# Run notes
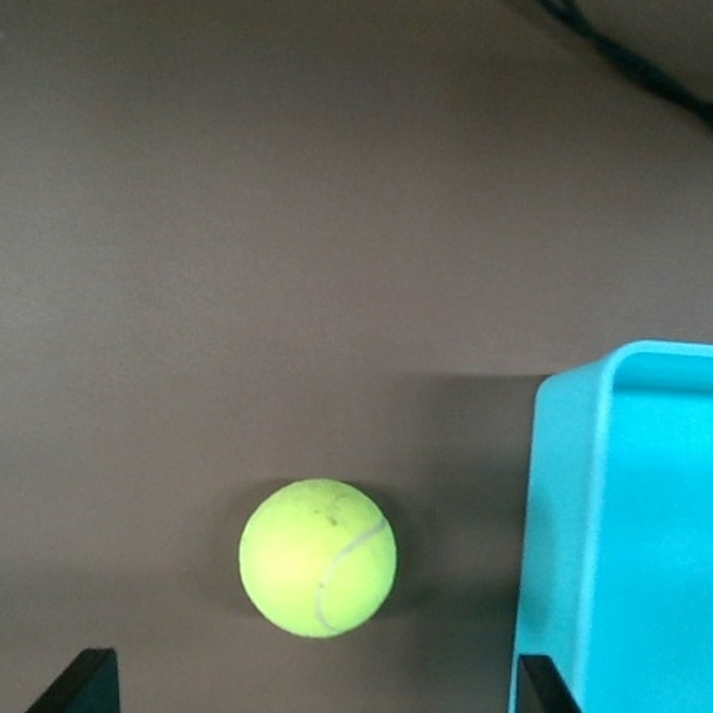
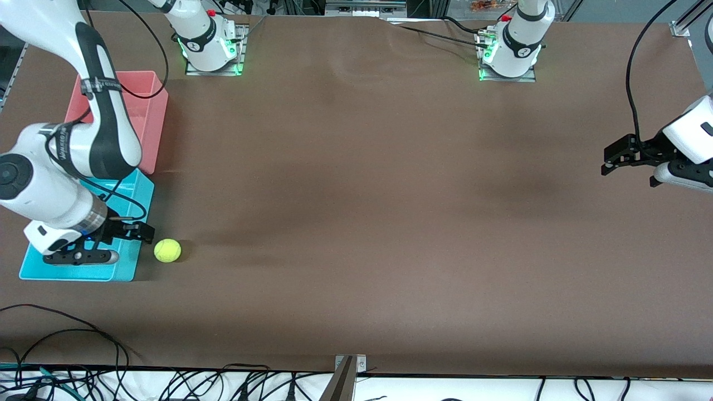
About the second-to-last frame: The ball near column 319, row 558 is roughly 64 mm across.
